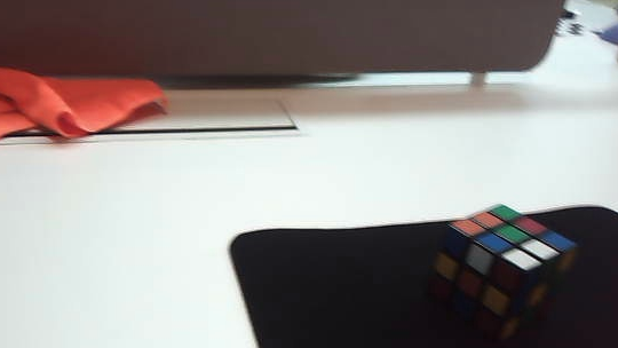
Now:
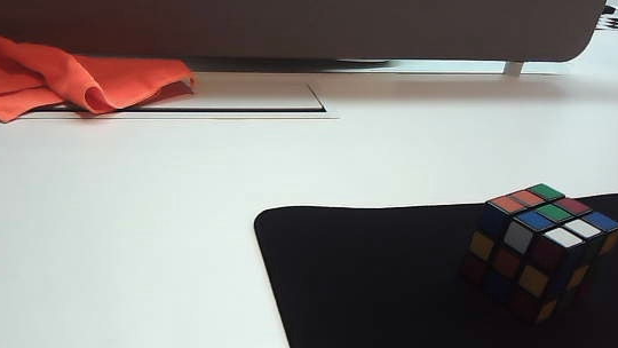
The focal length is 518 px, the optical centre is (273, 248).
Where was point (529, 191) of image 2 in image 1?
[489, 213]
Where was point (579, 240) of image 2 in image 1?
[536, 262]
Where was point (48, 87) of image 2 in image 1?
[20, 112]
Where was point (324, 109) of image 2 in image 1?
[295, 126]
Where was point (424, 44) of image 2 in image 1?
[391, 58]
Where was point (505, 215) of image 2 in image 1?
[466, 238]
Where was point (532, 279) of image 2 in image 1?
[494, 299]
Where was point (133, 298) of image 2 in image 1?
[110, 329]
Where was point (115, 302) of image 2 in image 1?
[92, 335]
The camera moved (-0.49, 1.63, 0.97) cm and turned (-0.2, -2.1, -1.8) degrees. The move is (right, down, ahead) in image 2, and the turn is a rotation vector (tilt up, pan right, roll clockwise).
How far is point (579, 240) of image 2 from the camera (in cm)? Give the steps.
In image 1: (536, 262)
Lens distortion: small
Without the rotation = (536, 262) rotated by (0.2, 2.1, 1.8) degrees = (560, 269)
Shift in y = 269 - 240 = 29 px
Pixels from centre = 269 - 248 = 21 px
Depth = (focal length * move down - pixels from centre * move ahead) / shift = (518 * 1.63 - 21 * 0.97) / 29 = (844.34 - 20.37) / 29 = 823.97 / 29 = 28.4 cm
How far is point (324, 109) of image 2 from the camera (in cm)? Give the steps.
In image 1: (295, 126)
Lens distortion: small
Without the rotation = (295, 126) rotated by (0.2, 2.1, 1.8) degrees = (318, 125)
Shift in y = 125 - 109 = 16 px
Pixels from centre = 125 - 248 = -123 px
Depth = (focal length * move down - pixels from centre * move ahead) / shift = (518 * 1.63 - (-123) * 0.97) / 16 = (844.34 - (-119.31)) / 16 = 963.65 / 16 = 60.2 cm
